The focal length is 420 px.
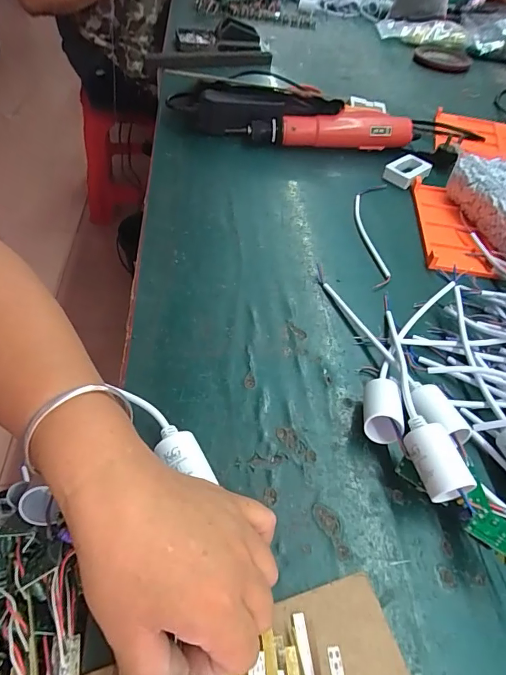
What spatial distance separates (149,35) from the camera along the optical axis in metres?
1.28

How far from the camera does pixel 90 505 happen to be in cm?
19.1

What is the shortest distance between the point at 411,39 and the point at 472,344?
87.7 cm

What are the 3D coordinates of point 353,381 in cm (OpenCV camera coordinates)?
(8.3, 3.6, 34.4)

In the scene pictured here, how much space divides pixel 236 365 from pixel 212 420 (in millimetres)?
53

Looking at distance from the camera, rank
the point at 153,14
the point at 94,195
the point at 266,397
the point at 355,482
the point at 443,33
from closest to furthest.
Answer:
the point at 355,482, the point at 266,397, the point at 443,33, the point at 153,14, the point at 94,195

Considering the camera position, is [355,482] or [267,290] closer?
[355,482]

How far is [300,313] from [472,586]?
23.8 centimetres

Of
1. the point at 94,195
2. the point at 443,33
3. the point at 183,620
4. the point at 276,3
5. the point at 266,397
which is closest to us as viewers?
the point at 183,620

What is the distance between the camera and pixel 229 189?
51.0 centimetres

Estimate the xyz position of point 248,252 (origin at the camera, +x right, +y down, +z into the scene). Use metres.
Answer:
(-0.004, -0.090, 0.443)

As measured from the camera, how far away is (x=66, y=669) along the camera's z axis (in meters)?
0.20

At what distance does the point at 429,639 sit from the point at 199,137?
24.26 inches

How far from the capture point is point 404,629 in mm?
240

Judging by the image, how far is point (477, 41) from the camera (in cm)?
88.8

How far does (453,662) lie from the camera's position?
23.2 cm

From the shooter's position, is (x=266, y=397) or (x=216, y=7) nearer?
(x=266, y=397)

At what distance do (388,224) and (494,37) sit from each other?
77.3 centimetres

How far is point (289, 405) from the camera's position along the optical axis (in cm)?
32.7

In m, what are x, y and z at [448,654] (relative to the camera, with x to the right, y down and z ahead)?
(0.110, 0.178, 0.234)

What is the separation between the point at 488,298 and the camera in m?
0.40
